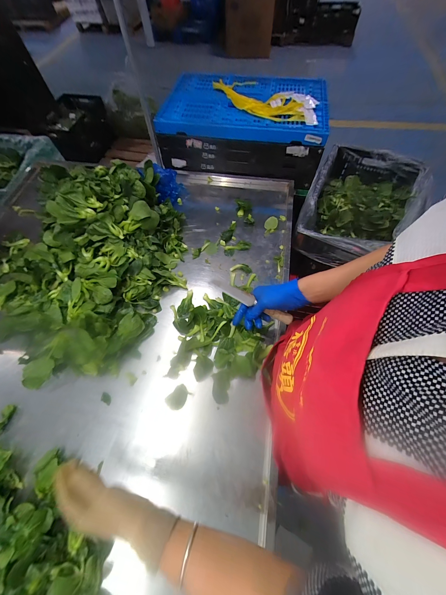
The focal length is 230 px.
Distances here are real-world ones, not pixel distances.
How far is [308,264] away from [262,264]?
0.266 metres

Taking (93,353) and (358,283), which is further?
(93,353)

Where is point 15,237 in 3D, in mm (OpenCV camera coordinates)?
(-699, -202, 765)

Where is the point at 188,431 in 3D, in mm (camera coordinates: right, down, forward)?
(-78, 303, 516)

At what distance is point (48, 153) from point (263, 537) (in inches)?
60.36

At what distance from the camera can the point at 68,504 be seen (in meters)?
0.345

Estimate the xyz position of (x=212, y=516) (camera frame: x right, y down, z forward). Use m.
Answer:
(-0.021, 0.440, 0.457)

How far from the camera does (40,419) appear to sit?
20.91 inches

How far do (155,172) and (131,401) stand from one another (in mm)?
680

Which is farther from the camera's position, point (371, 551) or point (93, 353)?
point (93, 353)

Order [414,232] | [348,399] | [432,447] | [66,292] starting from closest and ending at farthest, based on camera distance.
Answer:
[432,447] → [348,399] → [414,232] → [66,292]

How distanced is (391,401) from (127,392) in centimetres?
55.5

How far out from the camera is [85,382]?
56.7 centimetres

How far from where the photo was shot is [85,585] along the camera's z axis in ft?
1.287

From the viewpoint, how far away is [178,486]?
48.3cm

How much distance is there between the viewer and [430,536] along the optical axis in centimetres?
12.6

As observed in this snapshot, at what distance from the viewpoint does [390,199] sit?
2.810 ft

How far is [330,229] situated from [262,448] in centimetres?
77.0

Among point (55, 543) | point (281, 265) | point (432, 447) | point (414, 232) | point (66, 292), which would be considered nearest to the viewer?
point (432, 447)

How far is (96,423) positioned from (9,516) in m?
0.180

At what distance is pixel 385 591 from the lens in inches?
5.39

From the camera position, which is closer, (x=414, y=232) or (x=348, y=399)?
(x=348, y=399)

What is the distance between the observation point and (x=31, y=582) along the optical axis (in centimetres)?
38.0
